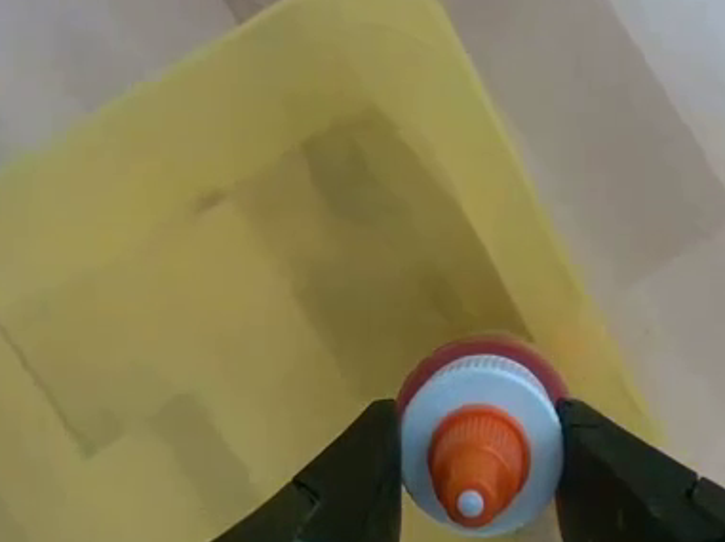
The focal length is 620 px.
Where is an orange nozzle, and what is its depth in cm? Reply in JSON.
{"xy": [480, 445], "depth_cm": 9.0}
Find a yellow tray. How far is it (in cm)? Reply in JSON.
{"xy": [120, 333], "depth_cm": 20.1}
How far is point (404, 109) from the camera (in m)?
0.19
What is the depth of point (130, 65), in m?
0.20
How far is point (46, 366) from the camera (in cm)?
20.2
